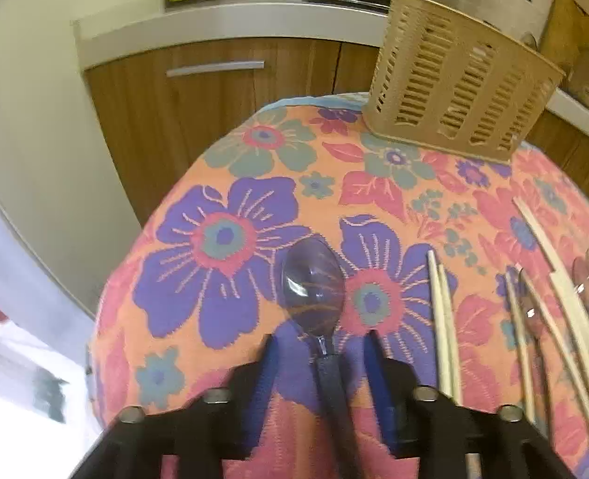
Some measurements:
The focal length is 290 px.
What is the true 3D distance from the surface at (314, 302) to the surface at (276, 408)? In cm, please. Approx. 5.3 cm.
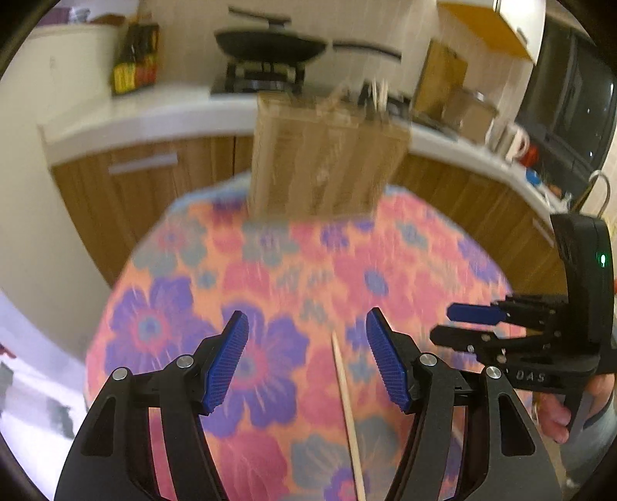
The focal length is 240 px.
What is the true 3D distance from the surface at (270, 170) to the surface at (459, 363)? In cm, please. Approx. 30.7 cm.
